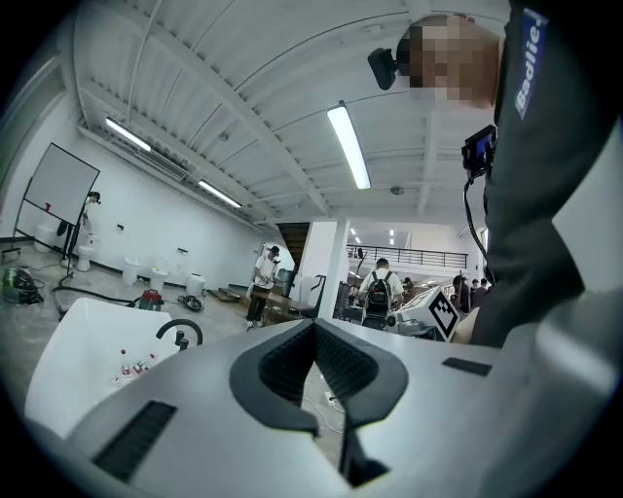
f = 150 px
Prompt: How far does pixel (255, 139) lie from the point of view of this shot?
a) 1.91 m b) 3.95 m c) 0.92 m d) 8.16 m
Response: a) 1.91 m

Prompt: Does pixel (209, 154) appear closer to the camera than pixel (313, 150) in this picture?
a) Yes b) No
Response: b) No

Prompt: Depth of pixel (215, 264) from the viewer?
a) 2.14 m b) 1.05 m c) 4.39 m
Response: c) 4.39 m

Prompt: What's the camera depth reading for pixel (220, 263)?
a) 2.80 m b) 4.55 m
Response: b) 4.55 m

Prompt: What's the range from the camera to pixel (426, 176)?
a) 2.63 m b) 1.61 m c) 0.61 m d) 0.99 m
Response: b) 1.61 m

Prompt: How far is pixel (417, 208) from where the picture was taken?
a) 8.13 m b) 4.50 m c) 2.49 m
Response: c) 2.49 m

